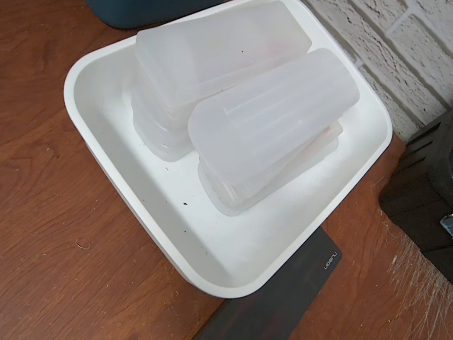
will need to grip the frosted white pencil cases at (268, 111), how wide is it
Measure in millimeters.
About 77 millimeters
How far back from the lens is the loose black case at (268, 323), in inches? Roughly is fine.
About 11 inches
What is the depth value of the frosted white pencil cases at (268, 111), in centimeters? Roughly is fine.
About 29 centimeters
